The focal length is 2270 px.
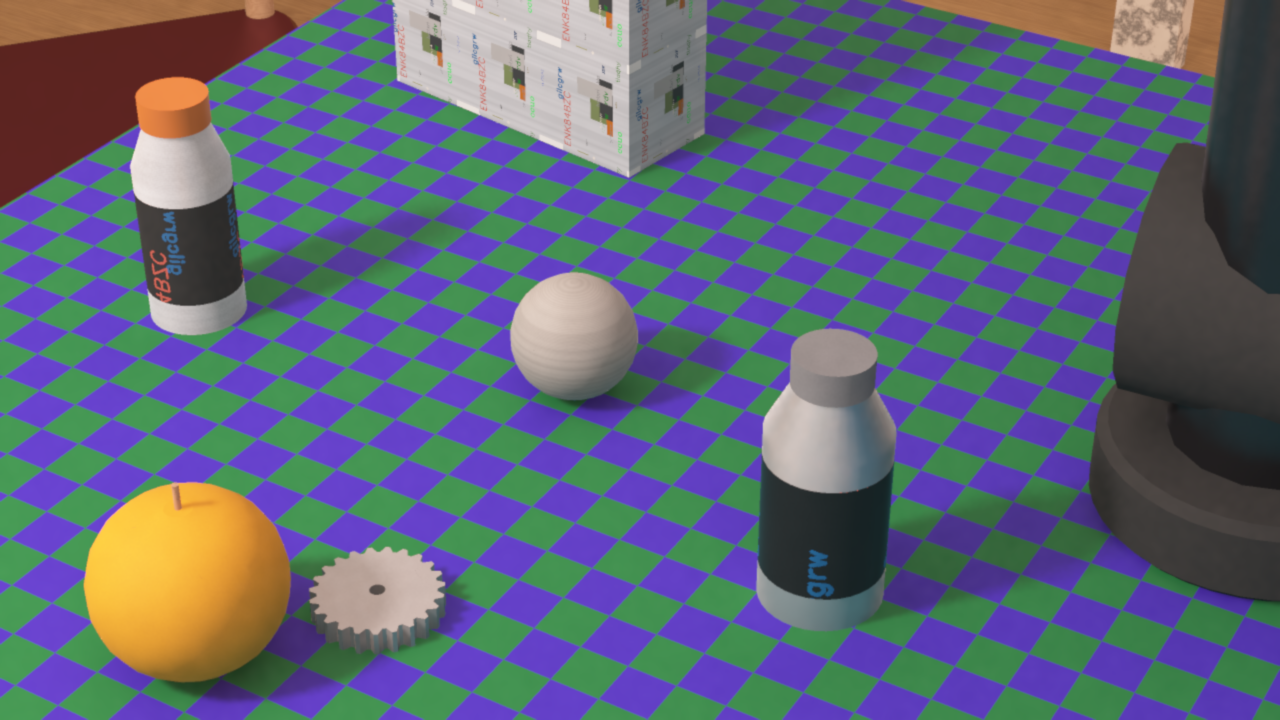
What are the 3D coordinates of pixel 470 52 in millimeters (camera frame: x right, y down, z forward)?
(-85, -155, 1143)

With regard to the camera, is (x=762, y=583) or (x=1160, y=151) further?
(x=1160, y=151)

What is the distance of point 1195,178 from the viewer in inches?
32.27

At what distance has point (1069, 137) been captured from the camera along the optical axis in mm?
1143

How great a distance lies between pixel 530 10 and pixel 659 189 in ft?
0.351

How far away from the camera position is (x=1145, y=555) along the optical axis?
85.8 cm

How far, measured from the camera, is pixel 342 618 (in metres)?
0.821

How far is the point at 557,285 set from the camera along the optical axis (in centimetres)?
92.9

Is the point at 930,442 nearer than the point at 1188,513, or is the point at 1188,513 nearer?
the point at 1188,513

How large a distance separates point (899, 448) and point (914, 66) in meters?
0.345

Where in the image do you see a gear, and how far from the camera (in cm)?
(377,600), 83.0 cm

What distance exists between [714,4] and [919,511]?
0.465 meters

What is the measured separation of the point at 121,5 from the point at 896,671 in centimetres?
273.0

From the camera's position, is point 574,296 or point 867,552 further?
point 574,296

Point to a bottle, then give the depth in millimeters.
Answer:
(186, 211), 958 millimeters

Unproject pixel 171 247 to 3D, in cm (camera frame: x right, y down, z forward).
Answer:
(-19.9, -4.8, 96.7)

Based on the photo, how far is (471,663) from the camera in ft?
2.677

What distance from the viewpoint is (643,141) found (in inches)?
43.50

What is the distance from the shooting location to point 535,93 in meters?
1.125
